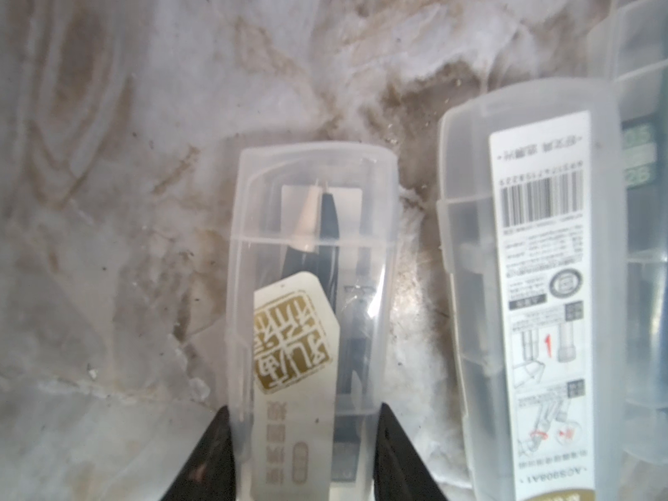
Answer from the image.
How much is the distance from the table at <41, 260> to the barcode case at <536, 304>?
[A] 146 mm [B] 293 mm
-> A
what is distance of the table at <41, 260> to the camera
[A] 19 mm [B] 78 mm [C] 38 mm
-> B
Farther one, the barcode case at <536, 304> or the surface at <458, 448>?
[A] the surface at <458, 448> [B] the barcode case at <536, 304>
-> A
